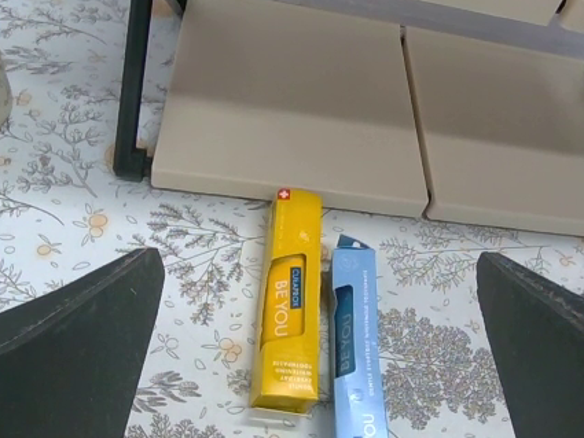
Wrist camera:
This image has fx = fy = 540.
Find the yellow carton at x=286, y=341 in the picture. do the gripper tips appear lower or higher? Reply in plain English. In the picture, the gripper tips appear higher than the yellow carton at x=286, y=341.
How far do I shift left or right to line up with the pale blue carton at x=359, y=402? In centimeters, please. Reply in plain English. Centering the tool tip on the pale blue carton at x=359, y=402 calls for a sideways translation of 2.4cm to the right.
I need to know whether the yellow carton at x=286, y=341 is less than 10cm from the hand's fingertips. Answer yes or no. No
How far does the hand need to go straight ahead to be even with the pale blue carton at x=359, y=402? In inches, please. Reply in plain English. The remaining forward travel before the fingers are even with the pale blue carton at x=359, y=402 is 1.4in.
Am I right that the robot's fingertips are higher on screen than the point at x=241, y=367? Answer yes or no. Yes.
